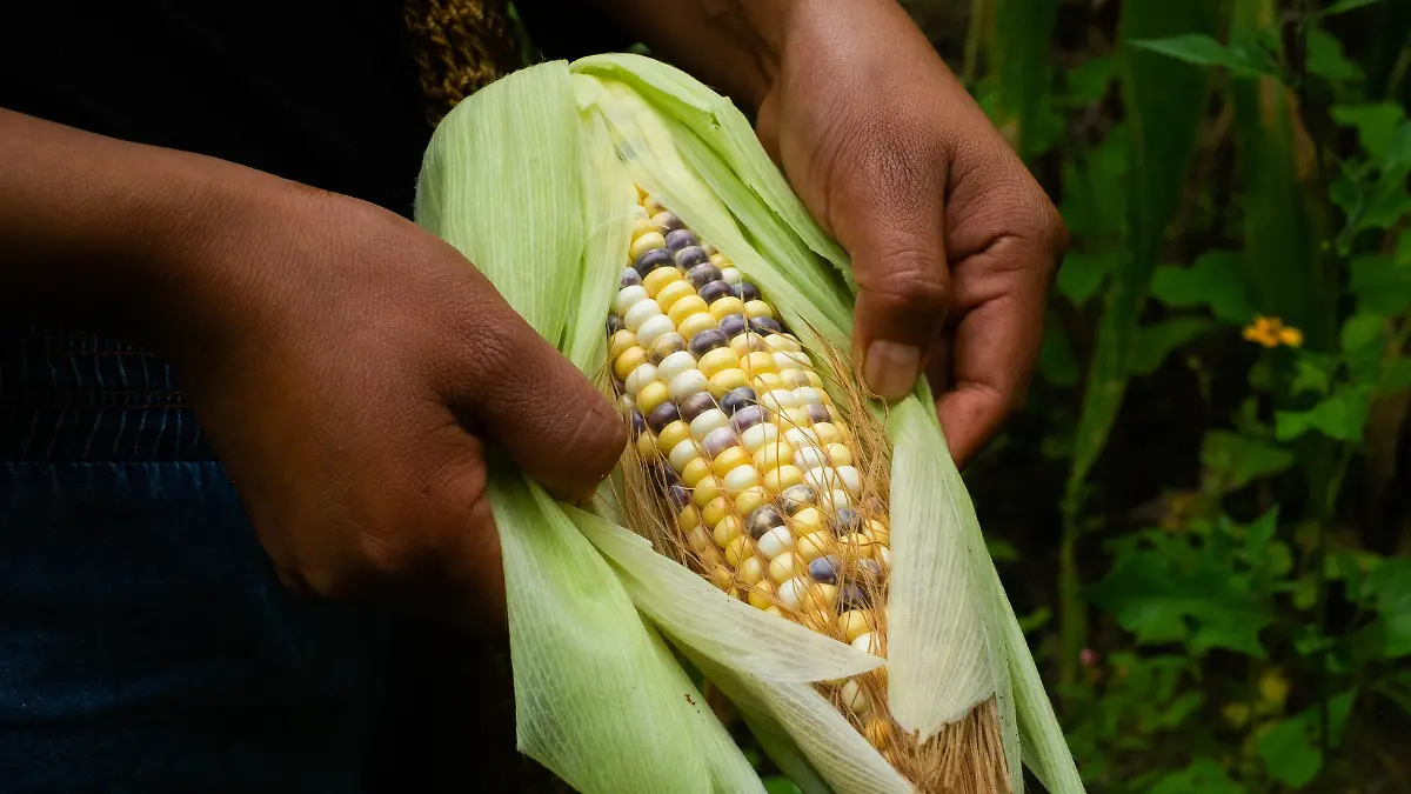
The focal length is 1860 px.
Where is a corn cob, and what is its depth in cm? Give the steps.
Pixel: (750, 448)
Endpoints: (636, 206), (895, 761)
Apparent size = sqrt((895 - 636)**2 + (761 - 206)**2) = 612 px
Real size ~ 15.8 cm
Depth = focal length * real size / apparent size = 1860 * 15.8 / 612 = 48.0 cm
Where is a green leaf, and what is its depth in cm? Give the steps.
Pixel: (1211, 54)
Endpoints: (1130, 41), (1277, 69)
Apparent size = sqrt((1277 - 1130)**2 + (69 - 41)**2) = 150 px
Real size ~ 5.0 cm
Depth = focal length * real size / apparent size = 1860 * 5.0 / 150 = 62.0 cm
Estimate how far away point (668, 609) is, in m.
0.459
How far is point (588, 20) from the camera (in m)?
0.610
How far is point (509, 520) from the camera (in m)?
0.455
